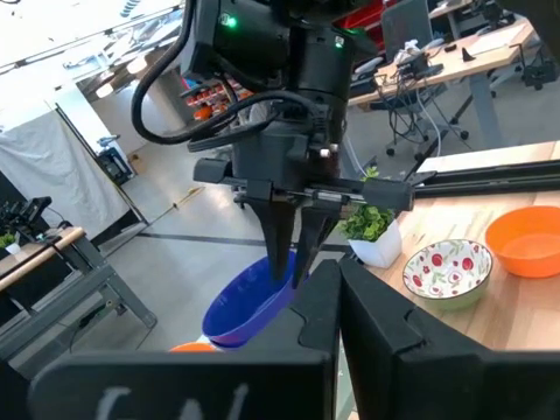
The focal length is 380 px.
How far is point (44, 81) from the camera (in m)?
4.253
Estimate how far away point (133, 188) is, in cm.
486.3
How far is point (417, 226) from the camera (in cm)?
73.3
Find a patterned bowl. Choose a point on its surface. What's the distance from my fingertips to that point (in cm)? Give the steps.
Where the fingertips would meet: at (341, 279), depth ~ 11.0 cm
Patterned bowl: at (449, 267), depth ~ 56.5 cm
Ahead = object depth - fingertip depth = 56.5 - 11.0 = 45.5 cm
Right of the fingertips ~ 20.5 cm
Down from the fingertips ~ 6.2 cm
Straight-line distance = sqrt(ahead**2 + right**2 + down**2) = sqrt(45.5**2 + 20.5**2 + 6.2**2) = 50.3 cm
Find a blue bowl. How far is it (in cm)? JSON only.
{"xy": [254, 296], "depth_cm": 44.1}
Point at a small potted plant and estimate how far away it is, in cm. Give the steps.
Pixel: (369, 229)
Edges: (353, 249), (396, 222)
Span in pixels = sqrt((396 - 353)**2 + (249 - 222)**2) = 51 px
Real span ~ 8.6 cm
Depth = focal length * real span / span in pixels = 380 * 8.6 / 51 = 64.1 cm
